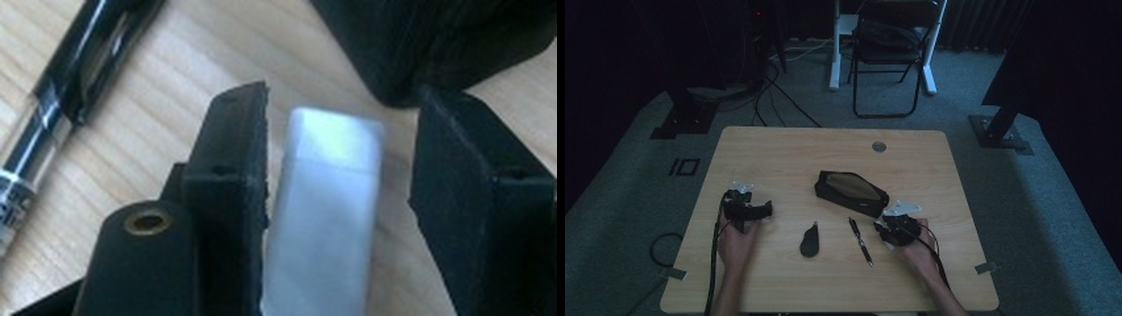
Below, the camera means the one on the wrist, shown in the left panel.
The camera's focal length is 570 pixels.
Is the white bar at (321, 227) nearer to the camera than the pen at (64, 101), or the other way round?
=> the white bar
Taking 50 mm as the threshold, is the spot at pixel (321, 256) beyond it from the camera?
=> yes
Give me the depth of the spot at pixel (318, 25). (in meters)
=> ~0.146 m
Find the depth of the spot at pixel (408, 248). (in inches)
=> ~4.9 in
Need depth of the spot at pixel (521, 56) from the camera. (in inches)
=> ~5.2 in
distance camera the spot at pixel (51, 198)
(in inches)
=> ~5.0 in
